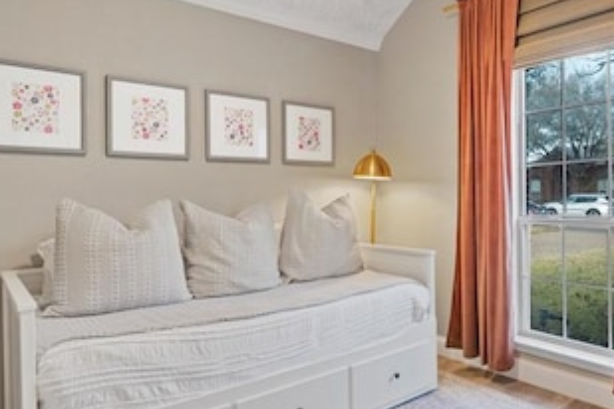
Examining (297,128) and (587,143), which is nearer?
(587,143)

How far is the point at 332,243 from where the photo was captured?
2881 millimetres

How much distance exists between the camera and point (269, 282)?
2624 millimetres

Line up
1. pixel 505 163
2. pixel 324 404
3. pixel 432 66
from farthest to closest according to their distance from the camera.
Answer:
1. pixel 432 66
2. pixel 505 163
3. pixel 324 404

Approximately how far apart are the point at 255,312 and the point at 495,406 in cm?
135

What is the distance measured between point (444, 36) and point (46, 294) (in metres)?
2.66

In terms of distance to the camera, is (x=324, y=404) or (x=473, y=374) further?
(x=473, y=374)

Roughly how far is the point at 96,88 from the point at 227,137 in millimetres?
732

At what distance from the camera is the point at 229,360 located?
6.49 ft

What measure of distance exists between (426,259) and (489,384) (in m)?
0.81

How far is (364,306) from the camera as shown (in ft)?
7.86

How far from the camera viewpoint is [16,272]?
8.02 feet

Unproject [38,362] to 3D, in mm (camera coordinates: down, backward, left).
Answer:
(491, -1705, 810)

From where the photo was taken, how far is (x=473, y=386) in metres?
2.69

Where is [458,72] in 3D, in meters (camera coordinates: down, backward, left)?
(-0.85, -3.03, -0.99)

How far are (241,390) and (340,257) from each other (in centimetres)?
109

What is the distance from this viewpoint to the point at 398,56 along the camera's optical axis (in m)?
3.54

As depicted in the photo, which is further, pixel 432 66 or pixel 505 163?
pixel 432 66

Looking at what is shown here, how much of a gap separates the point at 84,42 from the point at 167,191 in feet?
2.78

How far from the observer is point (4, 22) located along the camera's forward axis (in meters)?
2.47

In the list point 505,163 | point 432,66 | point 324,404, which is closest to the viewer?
point 324,404

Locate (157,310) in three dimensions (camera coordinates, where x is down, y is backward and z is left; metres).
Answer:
(0.44, -2.18, 0.59)

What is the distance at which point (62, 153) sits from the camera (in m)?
2.61
